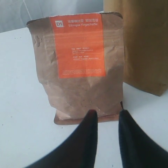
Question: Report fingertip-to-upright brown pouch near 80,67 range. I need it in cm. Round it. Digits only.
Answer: 13

